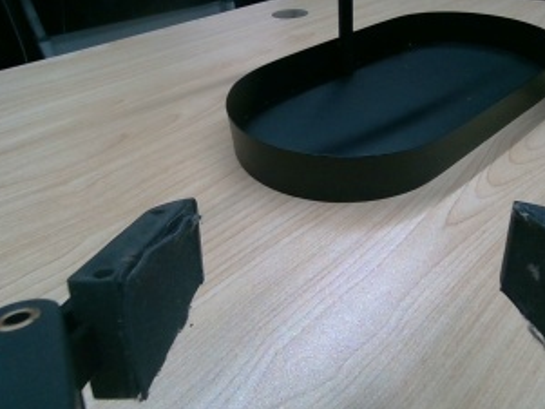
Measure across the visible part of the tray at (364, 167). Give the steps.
Actual size ≈ 17.9 cm
Edges: (249, 72), (500, 129)
Size in the image = sqrt((500 - 249)^2 + (129 - 72)^2) = 257 px
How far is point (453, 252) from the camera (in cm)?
18.7
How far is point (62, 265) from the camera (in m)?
0.191
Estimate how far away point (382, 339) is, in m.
0.154
